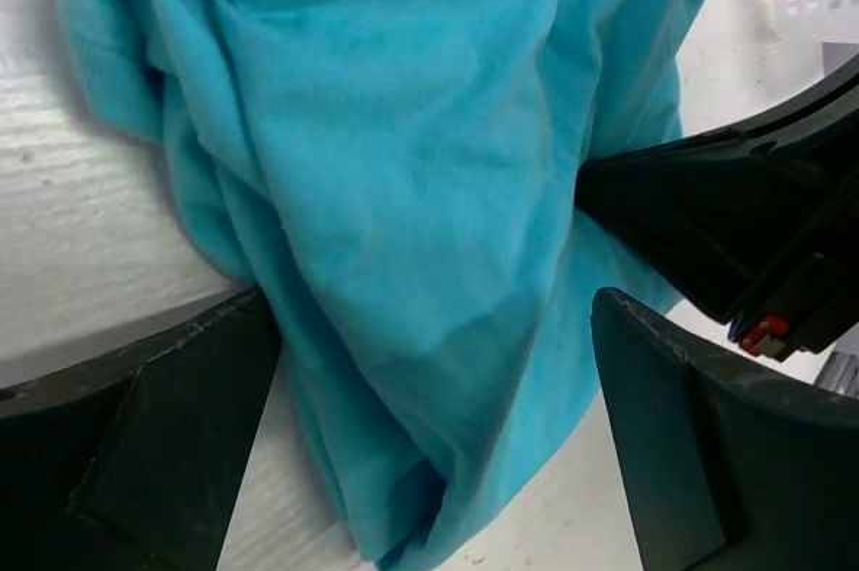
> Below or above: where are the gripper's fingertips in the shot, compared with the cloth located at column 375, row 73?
Below.
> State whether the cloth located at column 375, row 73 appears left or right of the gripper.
Left.
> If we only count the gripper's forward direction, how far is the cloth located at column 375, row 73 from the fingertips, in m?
0.031 m.
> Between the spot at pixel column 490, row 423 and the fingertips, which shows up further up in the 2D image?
The fingertips.
